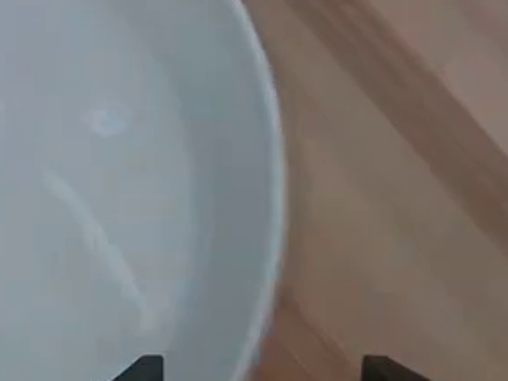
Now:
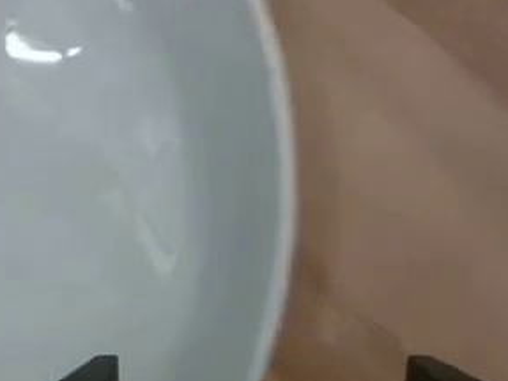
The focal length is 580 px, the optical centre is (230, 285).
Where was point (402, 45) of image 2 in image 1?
[378, 132]
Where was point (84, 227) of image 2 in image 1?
[99, 248]
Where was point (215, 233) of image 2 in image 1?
[214, 265]
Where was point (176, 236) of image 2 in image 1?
[180, 264]
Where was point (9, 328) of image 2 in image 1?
[23, 329]
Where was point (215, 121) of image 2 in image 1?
[221, 172]
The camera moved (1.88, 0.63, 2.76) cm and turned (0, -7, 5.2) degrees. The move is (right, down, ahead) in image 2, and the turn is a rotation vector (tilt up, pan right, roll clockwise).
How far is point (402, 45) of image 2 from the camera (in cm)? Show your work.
In image 1: (378, 132)
Lens distortion: small
With the camera's turn undone = (378, 132) rotated by (0, 7, -5.2) degrees = (441, 110)
Parallax in y = 110 - 45 = 65 px
Pixels from centre = 110 - 285 = -175 px
Depth = (focal length * move down - pixels from centre * move ahead) / parallax = (580 * 0.63 - (-175) * 2.76) / 65 = (365.4 - (-483)) / 65 = 848.4 / 65 = 13.1 cm
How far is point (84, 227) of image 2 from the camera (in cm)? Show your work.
In image 1: (99, 248)
Lens distortion: small
With the camera's turn undone = (99, 248) rotated by (0, 7, -5.2) degrees = (169, 257)
Parallax in x = 169 - 84 = 85 px
Pixels from centre = 169 - 230 = -61 px
Depth = (focal length * move right - pixels from centre * move ahead) / parallax = (580 * 1.88 - (-61) * 2.76) / 85 = (1090.4 - (-168.36)) / 85 = 1258.76 / 85 = 14.8 cm
